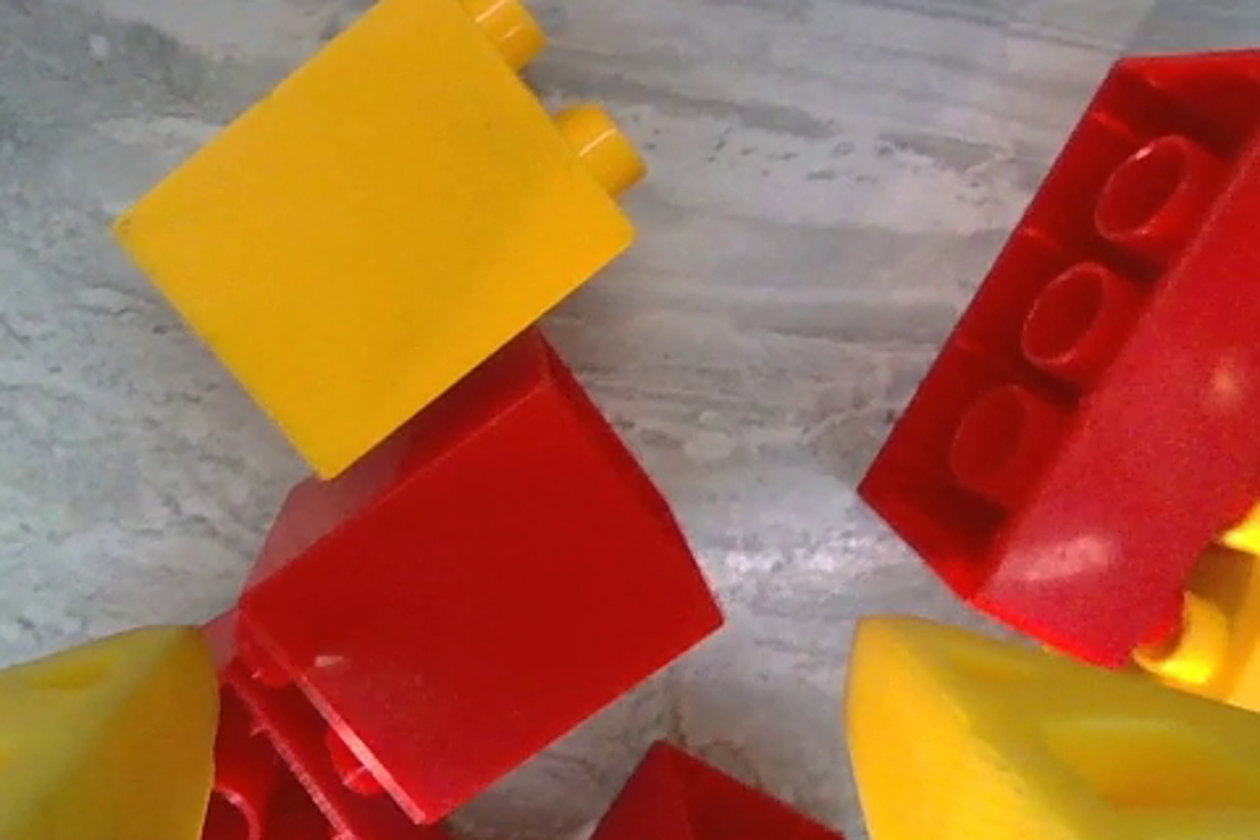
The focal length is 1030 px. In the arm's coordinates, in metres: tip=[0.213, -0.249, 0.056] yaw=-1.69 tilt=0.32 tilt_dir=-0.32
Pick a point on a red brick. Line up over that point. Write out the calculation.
Red brick: pixel (479, 565)
Going straight down, the gripper lands at: (519, 627)
Error right in the picture ~ -0.005 m
Error up in the picture ~ 0.006 m
Picture right, in the arm's axes = (cos(yaw), sin(yaw)) = (cos(-1.69), sin(-1.69)) = (-0.119, -0.993)
Picture up, in the arm's axes = (-sin(yaw), cos(yaw)) = (0.993, -0.119)
Move = error right * picture right + error up * picture up = -0.005 * (-0.119, -0.993) + 0.006 * (0.993, -0.119) = (0.007, 0.004) m
Goal = tip + move = (0.213, -0.249) + (0.007, 0.004) = (0.220, -0.245) m
Distance to move = sqrt(0.007**2 + 0.004**2) = 0.008 m
Lined up before the move (within 0.02 m)? 0.008 < 0.02, so yes
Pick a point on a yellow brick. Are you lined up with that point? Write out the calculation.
Yellow brick: pixel (368, 208)
Going straight down, the gripper lands at: (519, 627)
Error right in the picture ~ -0.014 m
Error up in the picture ~ 0.042 m
Picture right, in the arm's axes = (cos(yaw), sin(yaw)) = (cos(-1.69), sin(-1.69)) = (-0.119, -0.993)
Picture up, in the arm's axes = (-sin(yaw), cos(yaw)) = (0.993, -0.119)
Move = error right * picture right + error up * picture up = -0.014 * (-0.119, -0.993) + 0.042 * (0.993, -0.119) = (0.043, 0.009) m
Goal = tip + move = (0.213, -0.249) + (0.043, 0.009) = (0.256, -0.240) m
Distance to move = sqrt(0.043**2 + 0.009**2) = 0.044 m
Lined up (within 0.02 m)? 0.044 >= 0.02, so no
